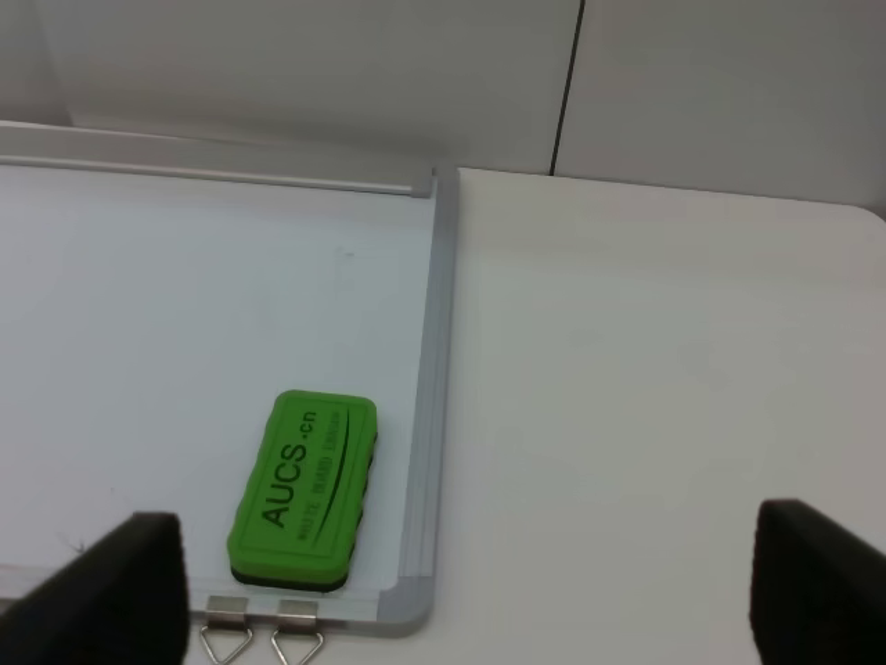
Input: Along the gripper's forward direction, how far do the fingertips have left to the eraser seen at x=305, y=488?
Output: Approximately 26.3 cm.
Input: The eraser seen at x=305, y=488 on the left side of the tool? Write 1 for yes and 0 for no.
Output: 1
